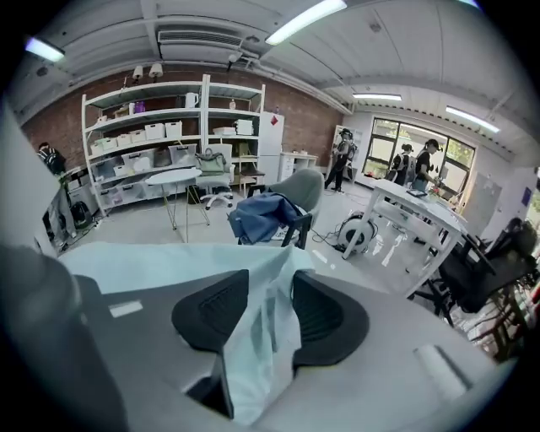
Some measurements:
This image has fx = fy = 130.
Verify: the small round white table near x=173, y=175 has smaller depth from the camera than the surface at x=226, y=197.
yes
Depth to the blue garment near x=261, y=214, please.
roughly 70.2 centimeters
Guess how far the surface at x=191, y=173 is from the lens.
roughly 101.7 centimeters
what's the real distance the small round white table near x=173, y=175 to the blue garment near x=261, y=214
roughly 87.8 centimeters
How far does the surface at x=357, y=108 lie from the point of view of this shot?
roughly 343.2 centimeters
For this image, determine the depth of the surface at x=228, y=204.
roughly 195.4 centimeters
